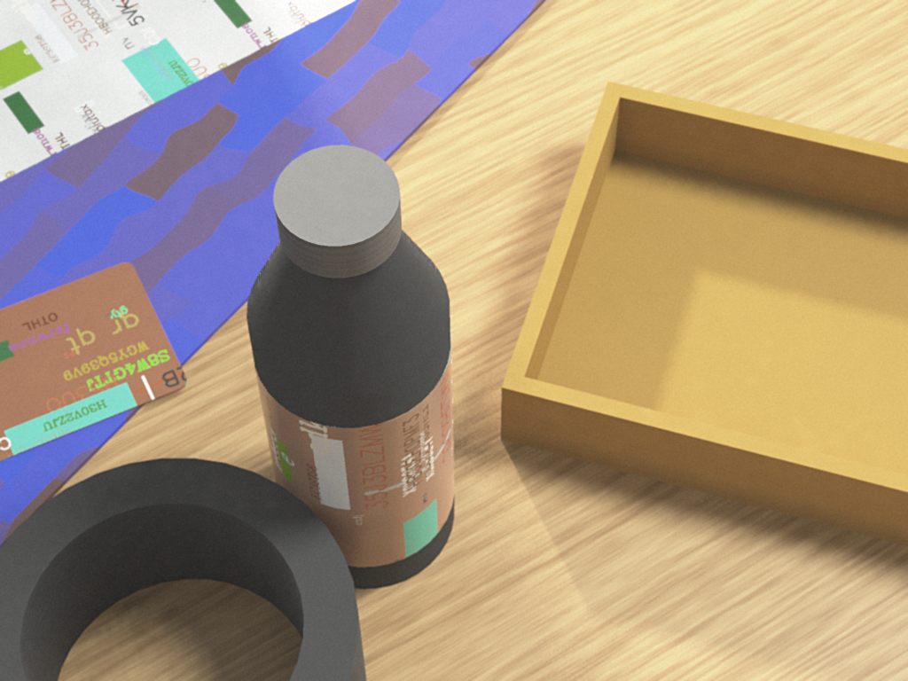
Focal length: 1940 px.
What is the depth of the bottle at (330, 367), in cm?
50.7
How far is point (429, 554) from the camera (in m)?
0.576
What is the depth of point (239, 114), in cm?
67.5
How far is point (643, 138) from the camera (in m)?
0.654
